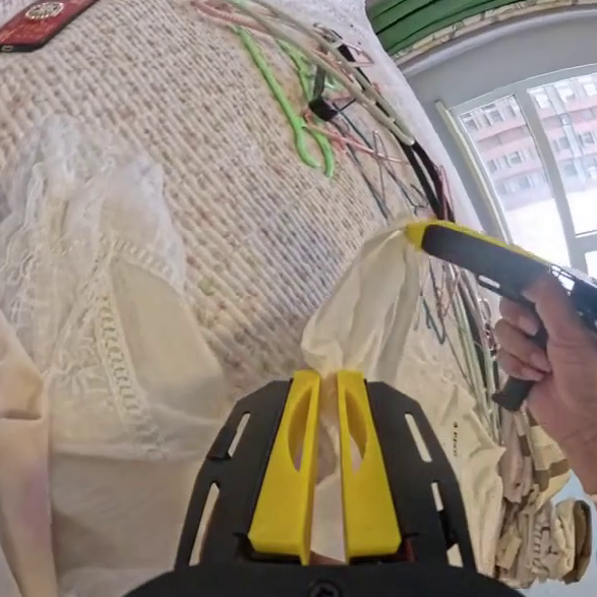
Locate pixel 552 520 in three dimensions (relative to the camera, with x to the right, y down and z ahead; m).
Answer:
(0.757, 0.612, 0.447)

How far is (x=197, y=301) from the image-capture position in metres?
0.208

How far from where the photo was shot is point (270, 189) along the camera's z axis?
29.3 cm

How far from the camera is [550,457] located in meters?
0.512

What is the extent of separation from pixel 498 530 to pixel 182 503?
3.185 feet

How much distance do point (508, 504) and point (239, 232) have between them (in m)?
1.086

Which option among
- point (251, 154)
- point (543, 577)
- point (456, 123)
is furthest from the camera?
point (456, 123)

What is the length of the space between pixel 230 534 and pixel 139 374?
0.354 feet

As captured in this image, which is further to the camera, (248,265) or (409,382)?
(409,382)

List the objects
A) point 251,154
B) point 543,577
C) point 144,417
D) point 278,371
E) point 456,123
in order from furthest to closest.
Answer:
point 456,123 > point 543,577 > point 251,154 > point 278,371 > point 144,417

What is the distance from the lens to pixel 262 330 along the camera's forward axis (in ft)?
0.777

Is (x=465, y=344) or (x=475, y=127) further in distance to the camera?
(x=475, y=127)

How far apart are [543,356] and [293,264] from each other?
23.1cm

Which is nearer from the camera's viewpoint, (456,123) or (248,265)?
(248,265)

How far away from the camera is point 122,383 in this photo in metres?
0.125

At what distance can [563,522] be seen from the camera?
0.417 meters

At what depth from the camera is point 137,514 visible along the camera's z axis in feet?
0.355

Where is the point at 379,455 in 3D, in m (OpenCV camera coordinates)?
(0.023, 0.045, 0.072)

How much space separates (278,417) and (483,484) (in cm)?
65.5

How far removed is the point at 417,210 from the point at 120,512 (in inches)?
24.94

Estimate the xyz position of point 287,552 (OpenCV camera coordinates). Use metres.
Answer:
(-0.005, 0.058, 0.049)

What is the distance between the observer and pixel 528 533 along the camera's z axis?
0.480 m

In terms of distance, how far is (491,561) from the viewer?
46.5cm
